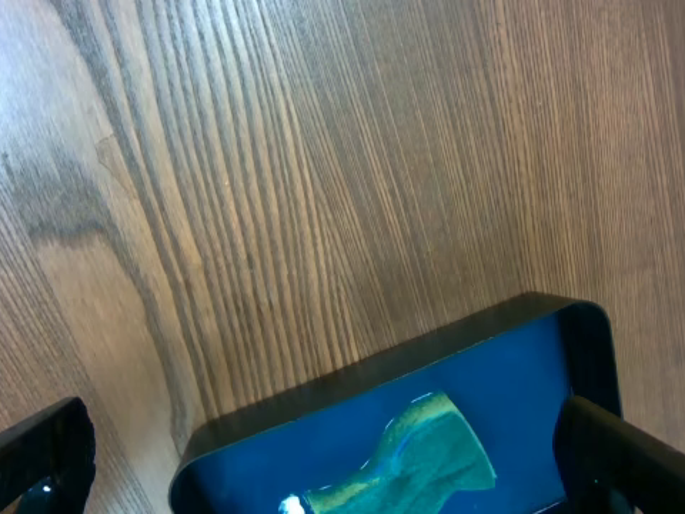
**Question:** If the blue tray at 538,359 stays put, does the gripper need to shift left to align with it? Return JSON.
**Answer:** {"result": false}

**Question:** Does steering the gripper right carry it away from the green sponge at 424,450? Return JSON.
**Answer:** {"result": false}

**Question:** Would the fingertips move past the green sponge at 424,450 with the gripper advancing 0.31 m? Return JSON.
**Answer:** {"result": true}

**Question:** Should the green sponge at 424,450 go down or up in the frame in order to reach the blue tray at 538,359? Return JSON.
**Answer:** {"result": "up"}

